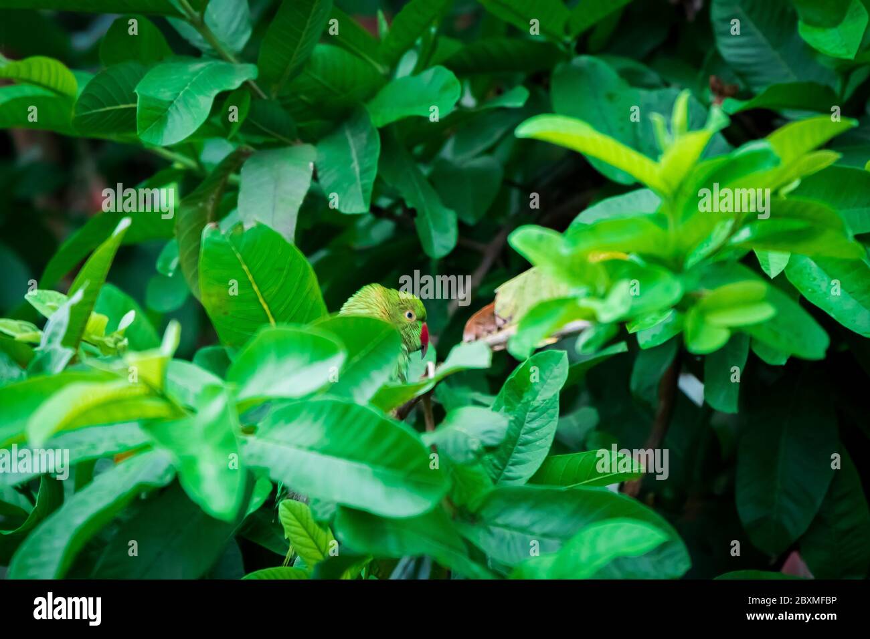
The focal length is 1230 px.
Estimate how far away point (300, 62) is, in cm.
74.0
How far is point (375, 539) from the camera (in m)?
0.496
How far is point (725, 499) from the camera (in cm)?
83.8
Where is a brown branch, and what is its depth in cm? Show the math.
Location: (660, 418)
Endpoints: (632, 496), (678, 350)
Apparent size = √((678 - 632)² + (496 - 350)²) = 153 px
Actual size ≈ 9.8 cm
Distance = focal length × actual size / apparent size = 1230 × 9.8 / 153 = 78.8 cm
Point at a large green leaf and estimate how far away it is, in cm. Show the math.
Location: (348, 457)
Endpoints: (259, 431), (446, 487)
Apparent size = √((446 - 259)² + (487 - 431)²) = 195 px
Actual size ≈ 7.6 cm
Distance = focal length × actual size / apparent size = 1230 × 7.6 / 195 = 47.9 cm
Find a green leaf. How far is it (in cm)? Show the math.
Location: (563, 521)
Endpoints: (474, 512), (684, 547)
Apparent size = √((684 - 474)² + (547 - 512)²) = 213 px
Actual size ≈ 9.3 cm
Distance = focal length × actual size / apparent size = 1230 × 9.3 / 213 = 53.7 cm
